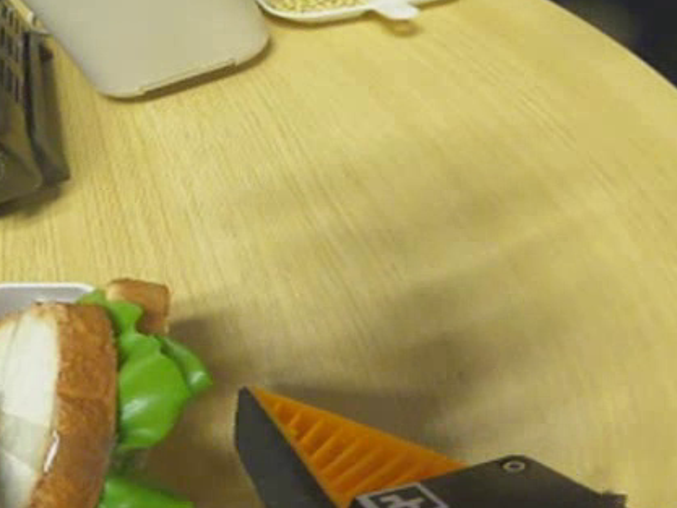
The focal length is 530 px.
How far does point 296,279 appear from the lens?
0.770 ft

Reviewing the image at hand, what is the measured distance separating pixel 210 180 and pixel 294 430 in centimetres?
17.6

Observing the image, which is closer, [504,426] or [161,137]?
[504,426]

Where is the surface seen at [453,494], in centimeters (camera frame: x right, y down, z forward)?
(2.8, 5.1, 9.3)

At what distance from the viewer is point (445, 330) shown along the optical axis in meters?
0.220

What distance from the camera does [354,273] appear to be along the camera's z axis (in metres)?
0.234

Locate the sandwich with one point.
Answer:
(75, 439)

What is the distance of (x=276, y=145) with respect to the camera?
27.2 cm

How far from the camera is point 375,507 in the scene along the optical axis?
0.088 meters

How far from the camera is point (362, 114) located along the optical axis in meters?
0.278

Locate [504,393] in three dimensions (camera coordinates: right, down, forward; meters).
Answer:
(0.073, 0.062, 0.206)

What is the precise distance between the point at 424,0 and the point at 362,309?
23.9 centimetres

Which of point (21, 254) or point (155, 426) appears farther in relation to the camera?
point (21, 254)

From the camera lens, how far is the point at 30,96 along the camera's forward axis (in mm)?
264

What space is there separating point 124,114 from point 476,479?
293 millimetres

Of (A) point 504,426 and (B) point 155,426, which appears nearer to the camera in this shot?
(B) point 155,426

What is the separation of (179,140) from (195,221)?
0.063 m

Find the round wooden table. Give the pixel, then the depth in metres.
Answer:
(424,236), 0.242 metres

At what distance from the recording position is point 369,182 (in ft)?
0.843
